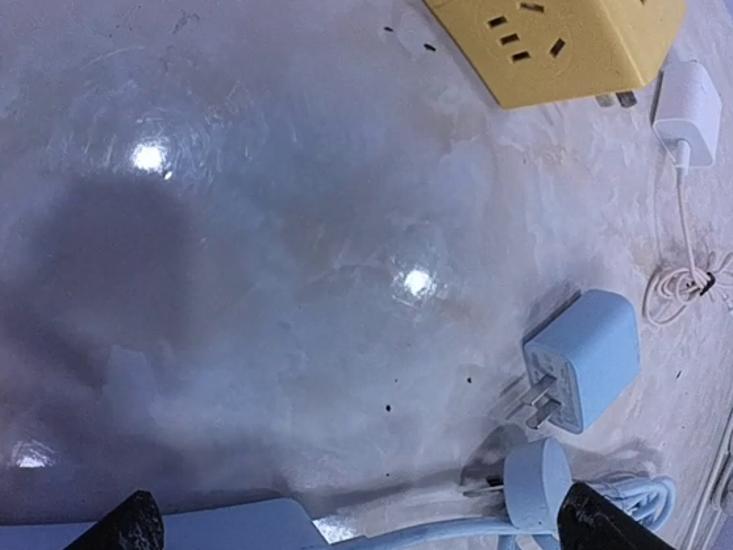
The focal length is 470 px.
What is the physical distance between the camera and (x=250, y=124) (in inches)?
4.48

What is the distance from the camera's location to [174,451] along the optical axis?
4.51 inches

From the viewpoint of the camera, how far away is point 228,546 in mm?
102

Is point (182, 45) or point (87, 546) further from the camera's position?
point (182, 45)

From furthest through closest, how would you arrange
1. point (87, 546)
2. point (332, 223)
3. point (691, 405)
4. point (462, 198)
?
1. point (691, 405)
2. point (462, 198)
3. point (332, 223)
4. point (87, 546)

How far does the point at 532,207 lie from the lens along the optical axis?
165mm

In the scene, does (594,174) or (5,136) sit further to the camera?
(594,174)

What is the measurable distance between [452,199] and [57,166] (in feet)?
0.377

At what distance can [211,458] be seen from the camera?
12.0 centimetres

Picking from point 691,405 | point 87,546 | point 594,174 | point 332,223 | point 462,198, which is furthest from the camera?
point 691,405

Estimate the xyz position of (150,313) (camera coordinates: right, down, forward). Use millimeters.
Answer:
(-54, 10, 108)

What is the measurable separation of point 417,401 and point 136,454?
0.090 m

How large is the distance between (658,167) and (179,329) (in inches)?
9.36

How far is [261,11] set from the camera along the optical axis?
0.361 feet

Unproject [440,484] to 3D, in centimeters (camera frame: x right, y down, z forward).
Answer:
(2.8, 7.9, 16.2)

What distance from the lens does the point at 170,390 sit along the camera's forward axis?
4.43 inches

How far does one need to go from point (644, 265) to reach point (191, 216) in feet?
0.700

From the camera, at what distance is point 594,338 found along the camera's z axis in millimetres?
156

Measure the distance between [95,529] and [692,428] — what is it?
15.48 inches

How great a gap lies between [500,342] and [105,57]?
156 millimetres

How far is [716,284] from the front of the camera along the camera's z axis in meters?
0.272

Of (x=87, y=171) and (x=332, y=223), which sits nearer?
(x=87, y=171)

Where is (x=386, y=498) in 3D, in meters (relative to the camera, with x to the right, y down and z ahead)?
(0.007, 0.078, 0.151)
